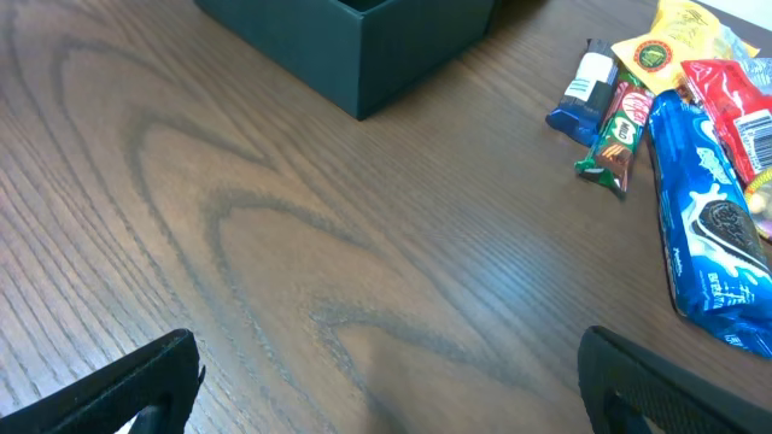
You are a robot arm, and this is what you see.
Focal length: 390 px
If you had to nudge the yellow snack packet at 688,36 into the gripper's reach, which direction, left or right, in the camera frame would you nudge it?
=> left
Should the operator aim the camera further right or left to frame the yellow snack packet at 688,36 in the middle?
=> right
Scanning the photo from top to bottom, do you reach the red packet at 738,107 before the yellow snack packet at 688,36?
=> no
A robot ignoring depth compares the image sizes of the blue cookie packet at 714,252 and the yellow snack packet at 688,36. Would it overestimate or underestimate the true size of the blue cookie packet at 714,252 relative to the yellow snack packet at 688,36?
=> overestimate
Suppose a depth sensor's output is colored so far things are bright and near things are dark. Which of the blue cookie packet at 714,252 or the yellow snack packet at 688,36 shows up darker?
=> the blue cookie packet
